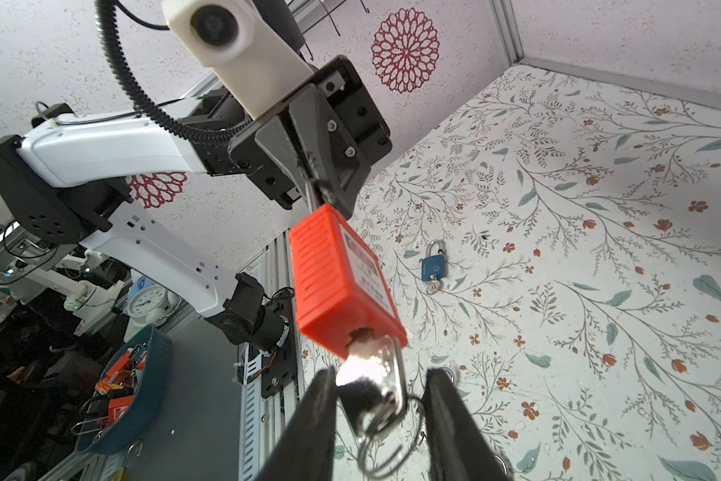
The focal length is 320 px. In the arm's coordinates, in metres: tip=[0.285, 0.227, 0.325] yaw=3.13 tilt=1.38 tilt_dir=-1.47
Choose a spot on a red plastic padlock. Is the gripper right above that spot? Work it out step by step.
Red plastic padlock: at (341, 283)
Where the gripper would land: (378, 386)
Offset right in the image ≈ 0.001 m
Offset up in the image ≈ 0.019 m
Image right, in the arm's axes = (cos(yaw), sin(yaw)) = (cos(3.13), sin(3.13)) = (-1.000, 0.012)
Image up, in the arm's axes = (-sin(yaw), cos(yaw)) = (-0.012, -1.000)
Move = offset right × image right + offset up × image up = 0.001 × (-1.000, 0.012) + 0.019 × (-0.012, -1.000) = (-0.001, -0.019) m
Target = tip + move = (0.285, 0.227) + (-0.001, -0.019) = (0.284, 0.208) m
Length of the move = √((-0.001)² + (-0.019)²) = 0.019 m
Lined up (within 0.02 m)? 0.019 < 0.02, so yes
